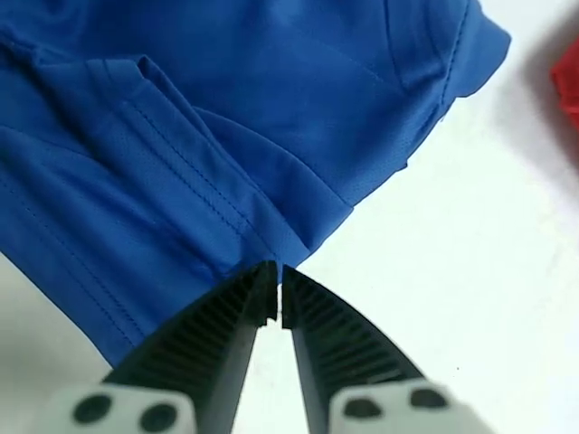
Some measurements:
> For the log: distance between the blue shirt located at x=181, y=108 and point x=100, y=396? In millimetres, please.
I'd say 115 millimetres.
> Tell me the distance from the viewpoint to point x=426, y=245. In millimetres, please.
That's 190 millimetres.
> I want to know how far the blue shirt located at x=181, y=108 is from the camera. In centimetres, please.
Its depth is about 16.1 centimetres.
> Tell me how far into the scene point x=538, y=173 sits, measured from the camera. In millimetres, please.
Maybe 189 millimetres.
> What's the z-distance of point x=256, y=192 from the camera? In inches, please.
Looks like 6.6 inches.
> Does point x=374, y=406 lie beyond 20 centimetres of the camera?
no
